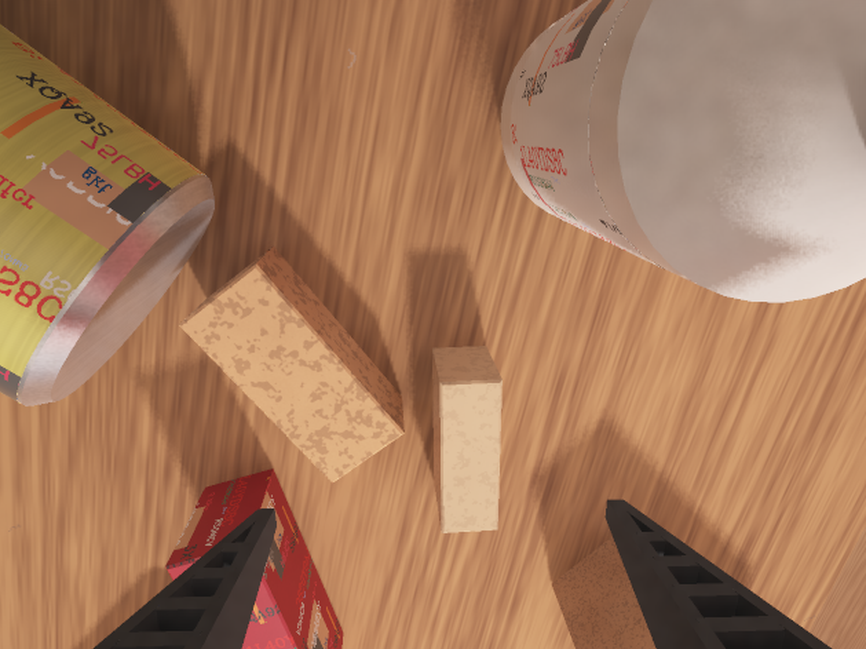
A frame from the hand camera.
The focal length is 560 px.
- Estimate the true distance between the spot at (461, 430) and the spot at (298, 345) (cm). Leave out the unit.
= 5.8
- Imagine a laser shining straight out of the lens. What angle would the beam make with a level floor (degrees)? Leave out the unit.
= 71
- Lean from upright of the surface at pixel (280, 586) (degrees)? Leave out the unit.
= 0
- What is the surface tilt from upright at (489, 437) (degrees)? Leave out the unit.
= 90
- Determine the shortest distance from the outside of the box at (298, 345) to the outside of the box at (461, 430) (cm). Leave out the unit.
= 1.1
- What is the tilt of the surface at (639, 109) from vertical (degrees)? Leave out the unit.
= 36
